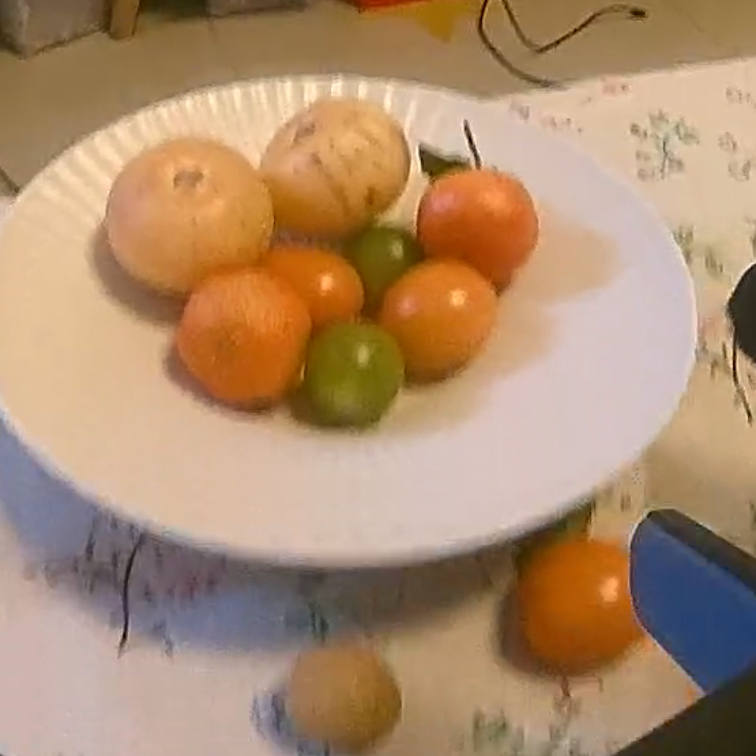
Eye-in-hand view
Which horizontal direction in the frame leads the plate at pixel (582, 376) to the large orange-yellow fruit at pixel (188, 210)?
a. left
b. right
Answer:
a
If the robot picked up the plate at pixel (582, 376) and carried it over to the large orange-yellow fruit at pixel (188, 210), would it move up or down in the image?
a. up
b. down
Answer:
a
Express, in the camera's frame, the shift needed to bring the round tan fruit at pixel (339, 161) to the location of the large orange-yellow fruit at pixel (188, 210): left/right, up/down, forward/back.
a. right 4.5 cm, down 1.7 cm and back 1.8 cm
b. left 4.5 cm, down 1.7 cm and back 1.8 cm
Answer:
b
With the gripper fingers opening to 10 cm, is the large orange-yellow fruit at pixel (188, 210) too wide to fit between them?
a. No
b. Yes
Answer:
a
